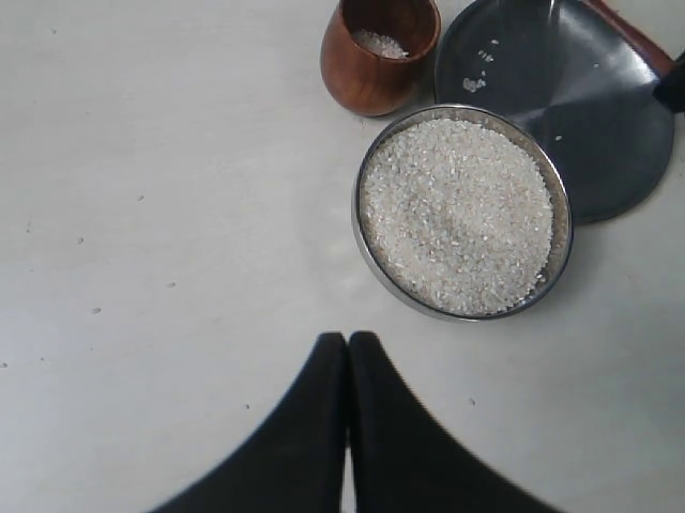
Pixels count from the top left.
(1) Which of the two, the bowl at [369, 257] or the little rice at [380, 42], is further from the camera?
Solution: the little rice
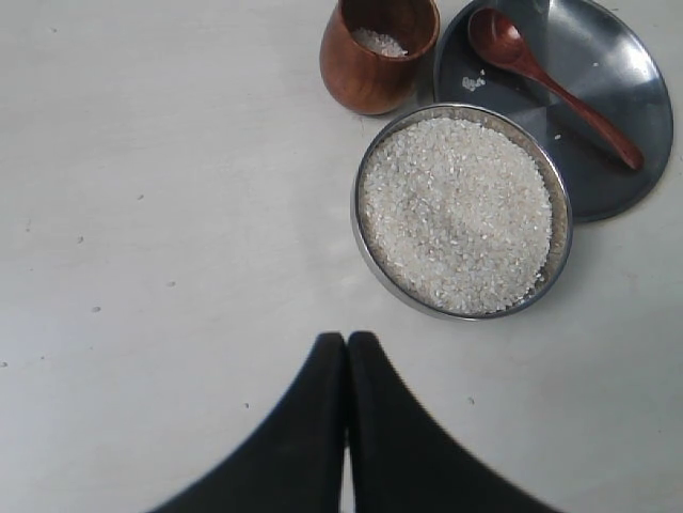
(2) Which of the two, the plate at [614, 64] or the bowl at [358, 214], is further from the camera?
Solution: the plate
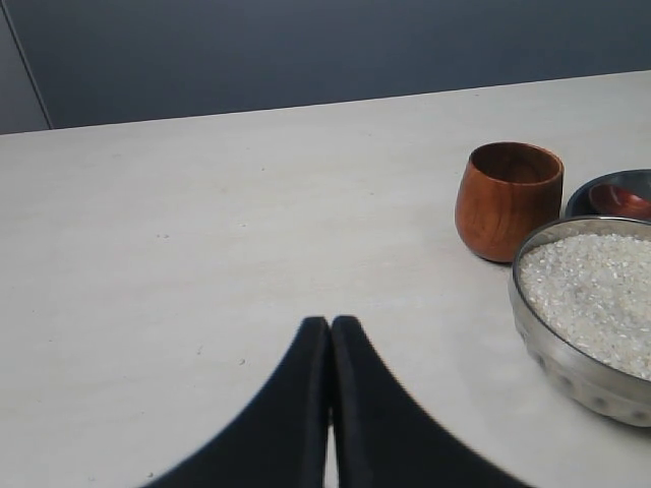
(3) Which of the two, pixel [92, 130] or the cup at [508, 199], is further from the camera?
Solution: pixel [92, 130]
